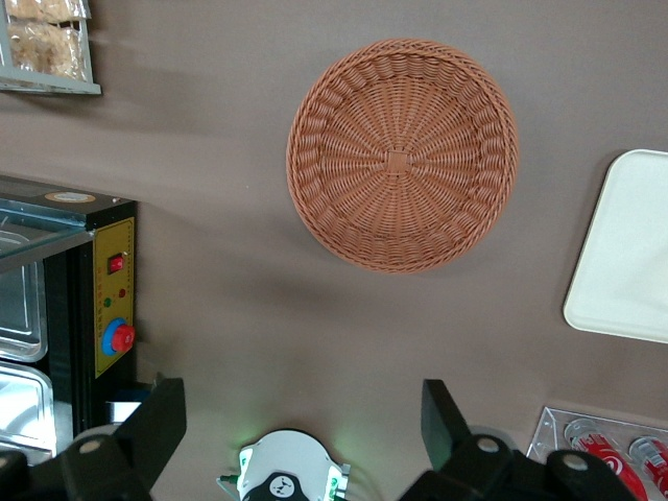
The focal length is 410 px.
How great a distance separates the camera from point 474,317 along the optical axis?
2.048 ft

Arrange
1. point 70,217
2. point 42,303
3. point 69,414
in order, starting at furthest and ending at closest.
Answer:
point 69,414
point 42,303
point 70,217

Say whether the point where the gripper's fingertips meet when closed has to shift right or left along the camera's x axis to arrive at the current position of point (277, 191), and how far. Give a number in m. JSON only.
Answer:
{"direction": "left", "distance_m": 0.076}

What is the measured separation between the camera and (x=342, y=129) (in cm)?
55.2

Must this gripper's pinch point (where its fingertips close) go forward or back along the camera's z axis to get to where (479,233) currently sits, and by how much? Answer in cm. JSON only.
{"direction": "forward", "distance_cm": 36.8}

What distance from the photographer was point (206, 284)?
655 mm

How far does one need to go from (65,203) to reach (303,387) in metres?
0.455

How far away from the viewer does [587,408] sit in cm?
65.0

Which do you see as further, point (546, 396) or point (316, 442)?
point (316, 442)

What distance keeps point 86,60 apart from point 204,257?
0.314 metres

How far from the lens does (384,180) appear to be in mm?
566

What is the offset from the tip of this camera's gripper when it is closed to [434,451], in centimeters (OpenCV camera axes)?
(4.3, 1.0, -3.5)

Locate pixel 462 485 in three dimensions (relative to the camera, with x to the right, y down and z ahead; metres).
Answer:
(0.027, 0.048, 0.085)

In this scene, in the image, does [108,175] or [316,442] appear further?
[316,442]

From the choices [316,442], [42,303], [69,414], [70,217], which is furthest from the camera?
[316,442]

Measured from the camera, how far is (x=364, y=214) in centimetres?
58.2

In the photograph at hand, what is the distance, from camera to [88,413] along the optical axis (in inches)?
24.35

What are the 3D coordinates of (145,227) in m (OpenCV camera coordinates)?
(-0.302, -0.046, 0.636)

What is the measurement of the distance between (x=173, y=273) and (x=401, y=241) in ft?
1.206

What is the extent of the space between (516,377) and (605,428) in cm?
17.0

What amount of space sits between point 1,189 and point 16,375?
281 mm

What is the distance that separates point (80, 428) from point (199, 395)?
7.12 inches

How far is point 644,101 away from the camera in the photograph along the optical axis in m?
0.517

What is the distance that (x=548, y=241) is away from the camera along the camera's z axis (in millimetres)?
580

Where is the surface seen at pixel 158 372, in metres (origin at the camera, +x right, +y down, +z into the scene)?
(-0.316, 0.205, 0.713)

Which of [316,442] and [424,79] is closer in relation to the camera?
[424,79]

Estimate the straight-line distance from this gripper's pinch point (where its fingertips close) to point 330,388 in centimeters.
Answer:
55.2
